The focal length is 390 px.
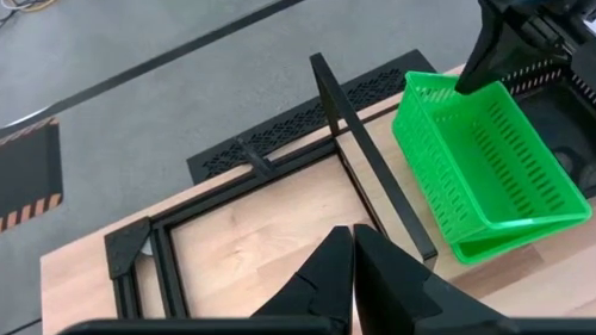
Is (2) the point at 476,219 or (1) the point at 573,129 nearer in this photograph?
(2) the point at 476,219

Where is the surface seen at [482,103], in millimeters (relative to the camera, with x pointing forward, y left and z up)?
(379, -184, 64)

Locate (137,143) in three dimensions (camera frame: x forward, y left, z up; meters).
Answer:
(1.736, 0.709, 0.105)

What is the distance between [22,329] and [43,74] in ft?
4.36

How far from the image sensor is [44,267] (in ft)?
1.70

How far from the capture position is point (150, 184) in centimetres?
161.4

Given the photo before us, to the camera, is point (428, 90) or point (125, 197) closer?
point (428, 90)

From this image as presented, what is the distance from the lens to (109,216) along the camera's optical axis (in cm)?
158.9

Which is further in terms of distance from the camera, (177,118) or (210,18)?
(210,18)

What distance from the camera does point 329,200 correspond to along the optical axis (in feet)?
1.55

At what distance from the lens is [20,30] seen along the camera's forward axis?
235.7 cm

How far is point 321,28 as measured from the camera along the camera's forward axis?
1.80m

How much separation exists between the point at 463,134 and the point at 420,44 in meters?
1.37

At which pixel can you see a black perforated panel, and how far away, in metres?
(286,130), 0.872 metres

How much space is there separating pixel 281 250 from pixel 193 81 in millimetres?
1540

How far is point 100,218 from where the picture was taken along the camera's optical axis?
1592mm

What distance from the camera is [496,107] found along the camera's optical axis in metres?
0.37

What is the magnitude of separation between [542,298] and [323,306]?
1.340 feet
